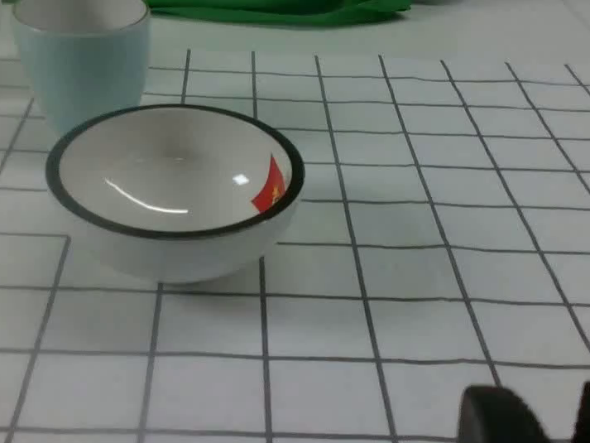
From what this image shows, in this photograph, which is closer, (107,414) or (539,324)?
(107,414)

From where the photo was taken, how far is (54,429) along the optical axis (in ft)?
0.911

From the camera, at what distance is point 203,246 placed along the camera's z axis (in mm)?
297

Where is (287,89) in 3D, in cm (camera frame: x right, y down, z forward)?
(-0.5, -9.2, 52.5)

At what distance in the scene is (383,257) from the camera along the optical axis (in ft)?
1.245

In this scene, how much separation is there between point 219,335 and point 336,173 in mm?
152

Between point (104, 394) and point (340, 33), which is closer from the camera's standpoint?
point (104, 394)

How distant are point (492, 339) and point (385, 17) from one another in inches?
15.03

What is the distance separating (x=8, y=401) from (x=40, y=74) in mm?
191

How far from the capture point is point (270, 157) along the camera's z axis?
36.7 cm

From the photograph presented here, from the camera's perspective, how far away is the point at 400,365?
1.049 feet

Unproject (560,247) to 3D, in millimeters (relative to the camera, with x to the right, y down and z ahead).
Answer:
(139, 14, 399)

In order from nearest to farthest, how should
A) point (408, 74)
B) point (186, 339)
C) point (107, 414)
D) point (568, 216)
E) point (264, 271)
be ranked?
point (107, 414), point (186, 339), point (264, 271), point (568, 216), point (408, 74)

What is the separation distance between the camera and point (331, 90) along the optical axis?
0.528 meters

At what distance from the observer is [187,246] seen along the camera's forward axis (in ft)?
0.966

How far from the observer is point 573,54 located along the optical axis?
0.616 metres

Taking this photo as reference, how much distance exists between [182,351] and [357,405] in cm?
7.7

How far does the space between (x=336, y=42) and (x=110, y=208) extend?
0.303 meters

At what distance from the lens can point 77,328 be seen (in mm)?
321

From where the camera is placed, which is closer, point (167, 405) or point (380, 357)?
point (167, 405)

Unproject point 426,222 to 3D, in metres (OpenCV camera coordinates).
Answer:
(0.071, 0.001, 0.409)

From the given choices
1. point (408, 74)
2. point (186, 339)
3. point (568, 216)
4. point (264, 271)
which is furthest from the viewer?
point (408, 74)

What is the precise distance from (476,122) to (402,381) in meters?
0.248
